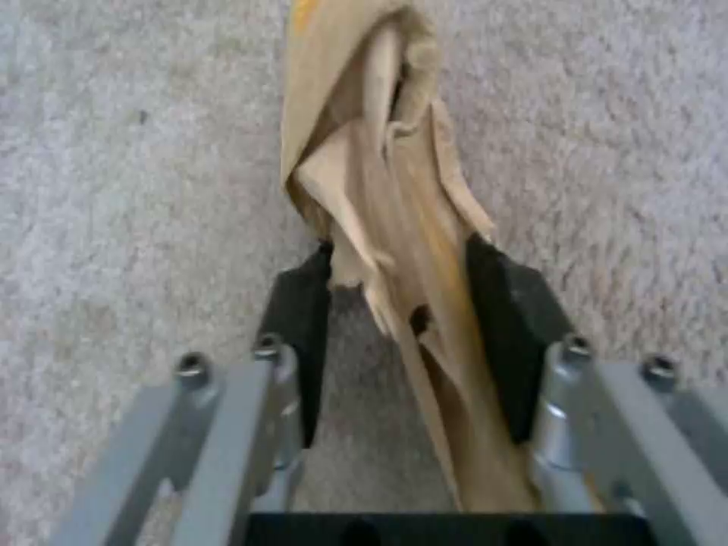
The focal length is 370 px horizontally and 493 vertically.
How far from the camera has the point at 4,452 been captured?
0.375 feet

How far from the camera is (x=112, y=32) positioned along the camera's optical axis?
14.9 centimetres

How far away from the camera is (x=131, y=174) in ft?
0.457

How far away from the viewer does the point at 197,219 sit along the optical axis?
0.443 ft

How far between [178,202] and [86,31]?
0.073 metres

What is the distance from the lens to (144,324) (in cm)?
12.9

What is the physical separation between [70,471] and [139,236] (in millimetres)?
61

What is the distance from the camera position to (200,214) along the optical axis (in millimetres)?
136

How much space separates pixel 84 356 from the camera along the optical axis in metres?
0.125

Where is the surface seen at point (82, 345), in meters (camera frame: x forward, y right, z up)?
(0.125, -0.097, -0.018)

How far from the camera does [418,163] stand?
11.1cm

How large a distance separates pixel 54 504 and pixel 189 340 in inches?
2.13

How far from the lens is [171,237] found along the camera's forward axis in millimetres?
134

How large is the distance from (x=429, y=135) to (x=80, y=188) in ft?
0.427

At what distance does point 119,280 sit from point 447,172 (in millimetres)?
118

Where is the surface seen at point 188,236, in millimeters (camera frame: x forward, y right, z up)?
(134, -64, 10)

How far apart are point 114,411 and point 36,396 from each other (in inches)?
1.00

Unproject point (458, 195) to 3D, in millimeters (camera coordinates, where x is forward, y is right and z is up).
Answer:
(113, 29, 18)
